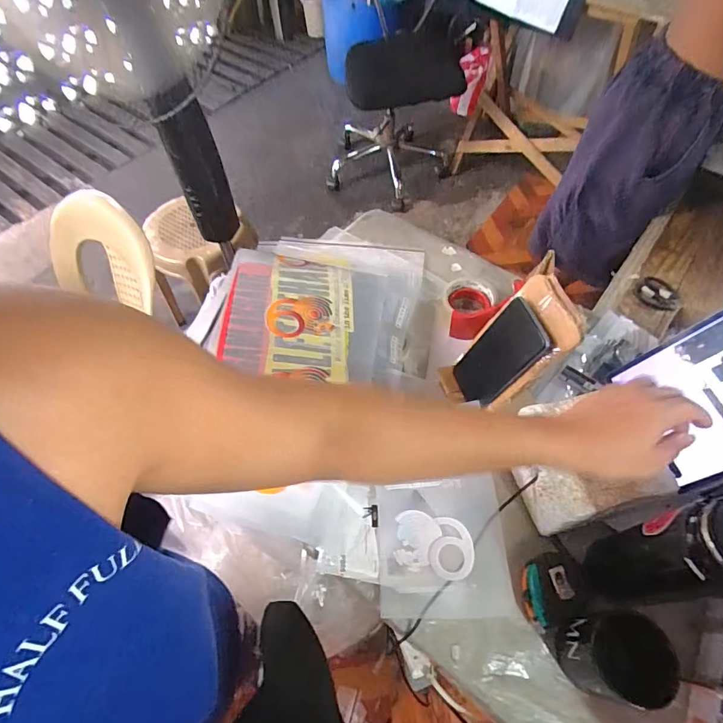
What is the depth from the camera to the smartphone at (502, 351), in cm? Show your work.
Opposite edges: (458, 389), (539, 319)
Actual size across the line of sight ≈ 14.3 cm
Size in pixels = sqrt((539 - 458)^2 + (389 - 319)^2) = 107 px
Focal length ≈ 430 px
Depth = focal length * actual size / size in pixels = 430 * 14.3 / 107 = 57.5 cm
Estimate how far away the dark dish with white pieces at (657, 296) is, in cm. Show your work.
Opposite edges: (635, 286), (680, 305)
Actual size across the line of sight ≈ 9.4 cm
Size in pixels = sqrt((680 - 635)^2 + (305 - 286)^2) = 49 px
Depth = focal length * actual size / size in pixels = 430 * 9.4 / 49 = 82.5 cm
